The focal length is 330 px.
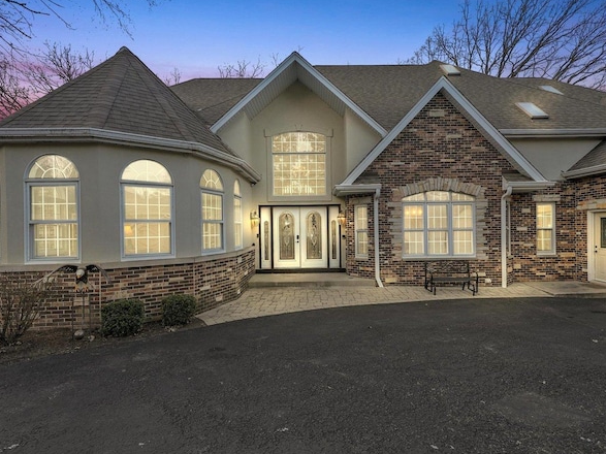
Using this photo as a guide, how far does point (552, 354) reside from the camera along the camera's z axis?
501 centimetres

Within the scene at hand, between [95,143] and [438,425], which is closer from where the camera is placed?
[438,425]

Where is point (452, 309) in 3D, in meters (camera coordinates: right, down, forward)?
(3.61, 1.97, 7.79)

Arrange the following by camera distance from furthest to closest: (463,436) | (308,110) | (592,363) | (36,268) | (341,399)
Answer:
(308,110), (36,268), (592,363), (341,399), (463,436)

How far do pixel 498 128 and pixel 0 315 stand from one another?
1438 cm

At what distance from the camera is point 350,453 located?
113 inches

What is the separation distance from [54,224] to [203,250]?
10.0ft

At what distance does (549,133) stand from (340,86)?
816cm

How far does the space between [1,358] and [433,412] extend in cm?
643

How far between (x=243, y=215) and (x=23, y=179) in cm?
559

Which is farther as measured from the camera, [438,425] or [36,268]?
[36,268]

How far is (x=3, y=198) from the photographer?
6770mm

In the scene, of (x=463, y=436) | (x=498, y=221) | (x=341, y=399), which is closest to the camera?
(x=463, y=436)

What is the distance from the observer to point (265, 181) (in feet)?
41.2

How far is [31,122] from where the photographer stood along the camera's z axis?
676cm

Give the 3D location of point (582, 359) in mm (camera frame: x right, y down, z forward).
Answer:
(4206, 1992, 4810)

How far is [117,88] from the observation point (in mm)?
7943

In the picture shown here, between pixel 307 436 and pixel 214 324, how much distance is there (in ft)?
14.0

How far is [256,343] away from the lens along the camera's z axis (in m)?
5.78

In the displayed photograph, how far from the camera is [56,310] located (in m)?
6.71

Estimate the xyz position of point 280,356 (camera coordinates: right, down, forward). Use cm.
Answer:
(-35, 203, 515)

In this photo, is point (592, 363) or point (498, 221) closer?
point (592, 363)

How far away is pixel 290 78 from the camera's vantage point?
39.0 ft
